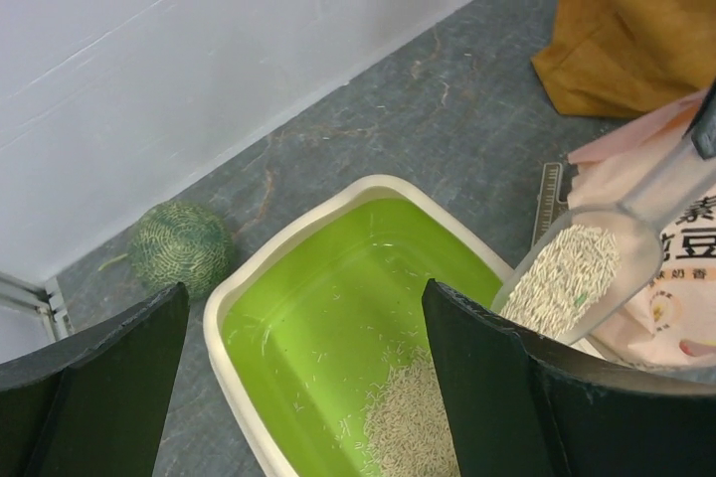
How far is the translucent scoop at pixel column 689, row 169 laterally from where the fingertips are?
Close to 0.196 metres to the right.
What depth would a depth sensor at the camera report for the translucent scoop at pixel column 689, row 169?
It's 0.217 metres away.
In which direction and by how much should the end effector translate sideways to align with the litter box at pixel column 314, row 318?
0.007 metres to the right or so.
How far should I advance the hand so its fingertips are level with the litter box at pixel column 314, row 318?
Looks like 0.169 metres.
